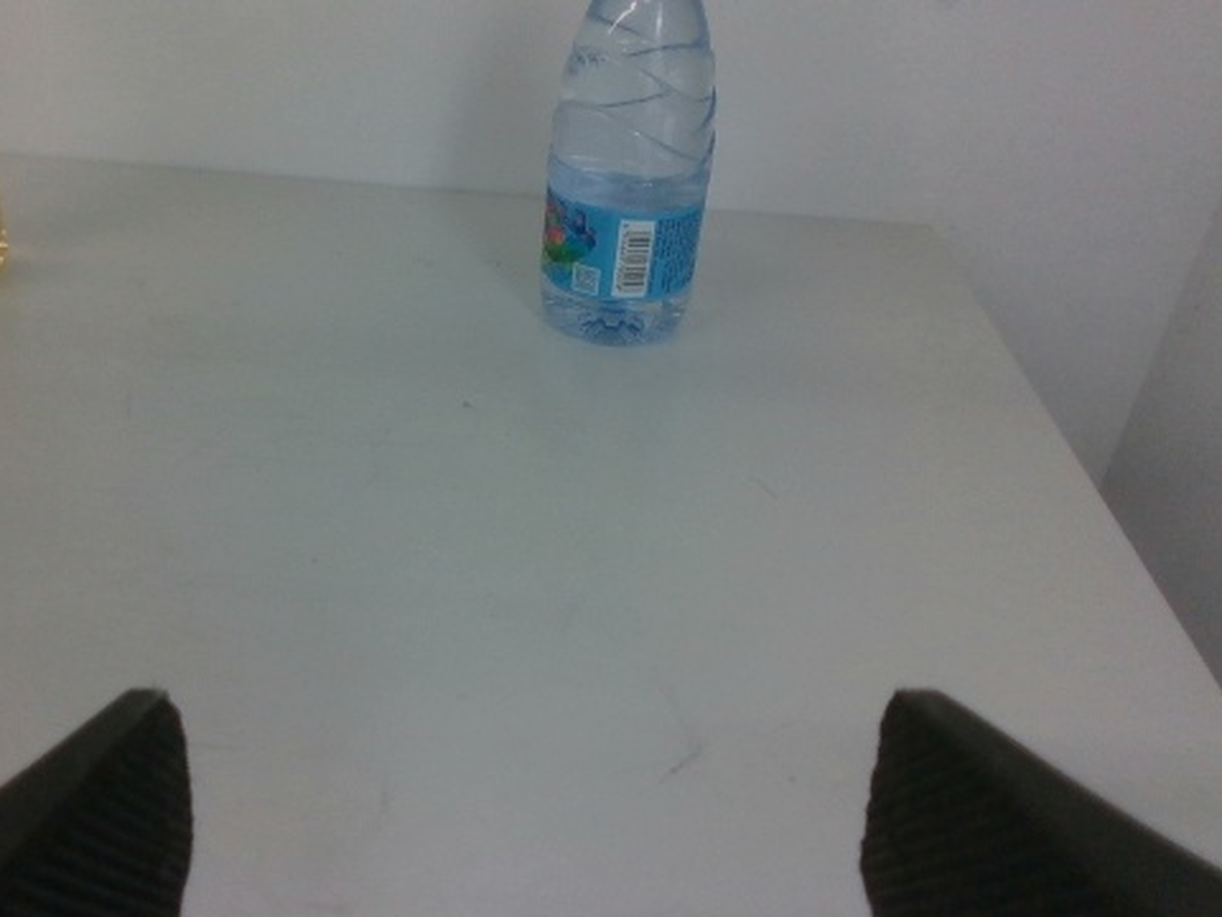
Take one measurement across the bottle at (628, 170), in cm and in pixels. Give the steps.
Real size ≈ 6.3 cm
Edge pixels: (548, 165), (708, 175)
Size in the image = √((708 − 548)² + (175 − 165)²) = 160 px
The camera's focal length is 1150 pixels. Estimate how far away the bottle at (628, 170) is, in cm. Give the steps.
Depth = focal length × real size ÷ size in the image = 1150 × 6.3 ÷ 160 = 45.3 cm
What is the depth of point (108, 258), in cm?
52.9
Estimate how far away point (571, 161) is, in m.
0.453
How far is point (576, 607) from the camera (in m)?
0.340
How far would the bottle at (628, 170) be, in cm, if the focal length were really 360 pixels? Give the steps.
Depth = focal length × real size ÷ size in the image = 360 × 6.3 ÷ 160 = 14.2 cm
